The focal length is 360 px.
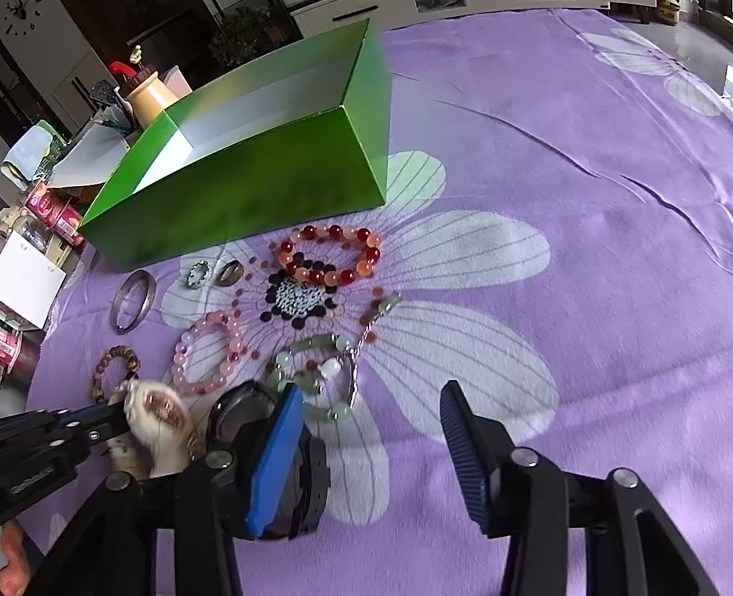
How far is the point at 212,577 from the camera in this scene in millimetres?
41

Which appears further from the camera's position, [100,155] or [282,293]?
[100,155]

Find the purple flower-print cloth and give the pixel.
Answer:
[608,213]

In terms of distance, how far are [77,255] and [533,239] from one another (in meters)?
0.599

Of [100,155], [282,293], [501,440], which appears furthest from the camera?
[100,155]

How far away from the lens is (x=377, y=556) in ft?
0.386

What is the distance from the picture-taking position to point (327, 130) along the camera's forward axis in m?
0.171

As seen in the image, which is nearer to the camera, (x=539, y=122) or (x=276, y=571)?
(x=276, y=571)

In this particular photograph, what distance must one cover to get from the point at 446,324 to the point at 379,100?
7.22 inches

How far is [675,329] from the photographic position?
0.118 meters

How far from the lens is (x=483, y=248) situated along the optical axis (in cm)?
17.8

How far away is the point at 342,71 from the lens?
31.6cm

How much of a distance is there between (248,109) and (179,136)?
10.7cm

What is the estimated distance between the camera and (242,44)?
151.1 centimetres

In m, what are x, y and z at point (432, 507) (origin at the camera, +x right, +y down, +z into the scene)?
(0.026, 0.083, 0.123)

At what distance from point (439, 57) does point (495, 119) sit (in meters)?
0.162

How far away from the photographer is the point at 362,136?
0.608 feet

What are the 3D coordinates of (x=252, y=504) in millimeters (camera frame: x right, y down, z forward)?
(-25, 45, 66)

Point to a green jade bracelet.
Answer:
(319, 380)
